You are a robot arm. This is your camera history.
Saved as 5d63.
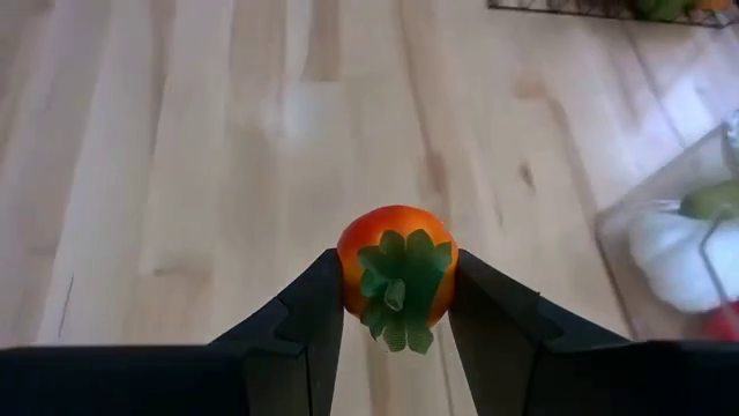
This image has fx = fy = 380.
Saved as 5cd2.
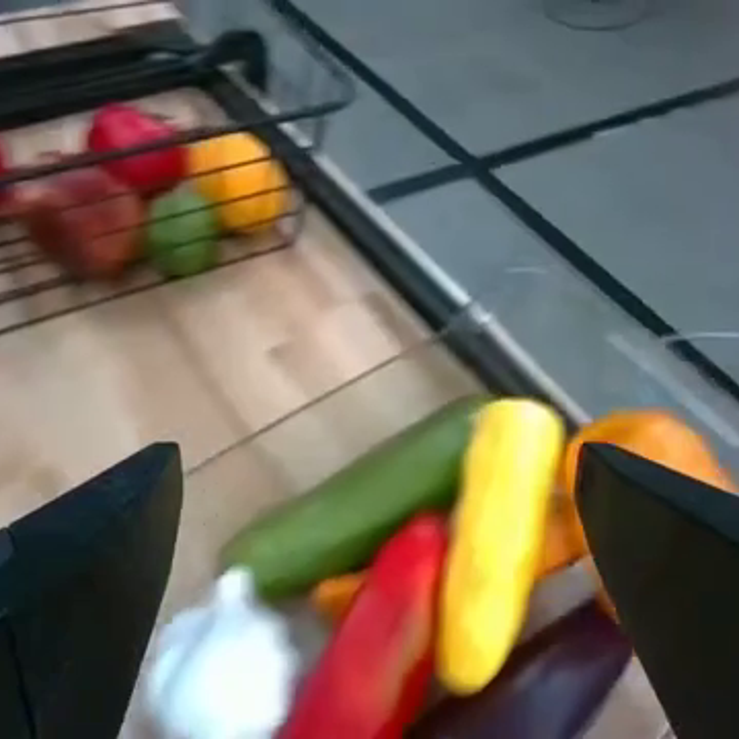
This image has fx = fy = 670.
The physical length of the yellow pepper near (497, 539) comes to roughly 4.7 inches.
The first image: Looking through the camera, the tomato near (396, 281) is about 3.6 inches away.
